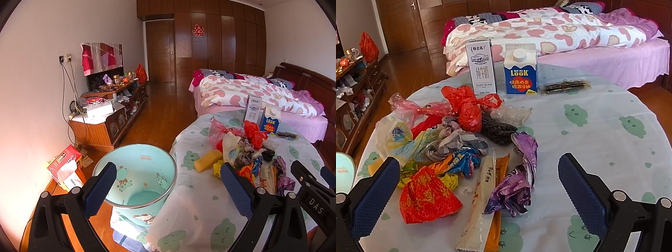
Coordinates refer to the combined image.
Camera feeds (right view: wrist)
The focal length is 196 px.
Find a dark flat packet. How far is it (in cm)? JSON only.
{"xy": [566, 86], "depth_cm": 41.2}
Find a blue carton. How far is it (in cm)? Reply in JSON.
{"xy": [521, 72], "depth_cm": 42.4}
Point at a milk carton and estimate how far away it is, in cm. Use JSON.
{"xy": [482, 67], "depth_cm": 43.9}
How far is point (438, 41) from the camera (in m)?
3.46
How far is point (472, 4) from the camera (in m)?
3.19
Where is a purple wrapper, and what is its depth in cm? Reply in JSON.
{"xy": [514, 185], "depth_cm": 18.4}
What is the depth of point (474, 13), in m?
3.27
